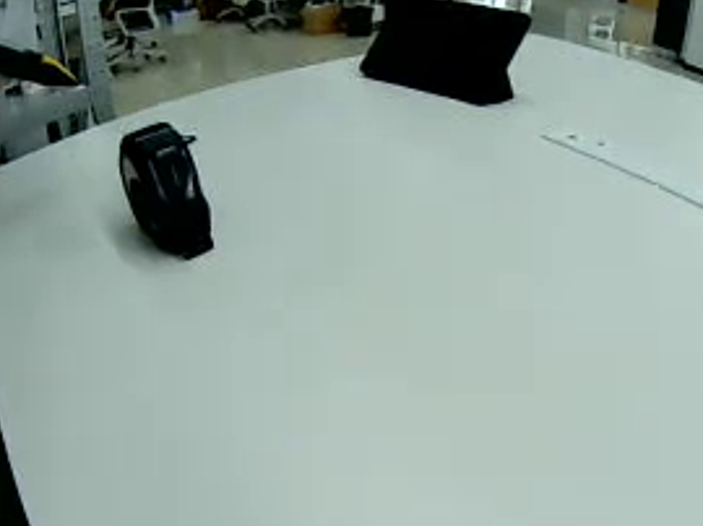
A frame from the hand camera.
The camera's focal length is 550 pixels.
Q: What's the 3D distance point x=417, y=493 to point x=688, y=9 in centimetres?
A: 573.2 cm.
Q: What's the 3D distance point x=620, y=300 to point x=58, y=222 in centimetres?
A: 48.1 cm.
Q: What's the 3D distance point x=337, y=347 to point x=277, y=131 in centimetres?
A: 36.7 cm.
Q: Point x=620, y=300: more than 20 cm from the lens or not? (yes/no)
A: Yes.
Q: More than 270 cm between the camera and point x=688, y=9? (yes/no)
A: Yes.
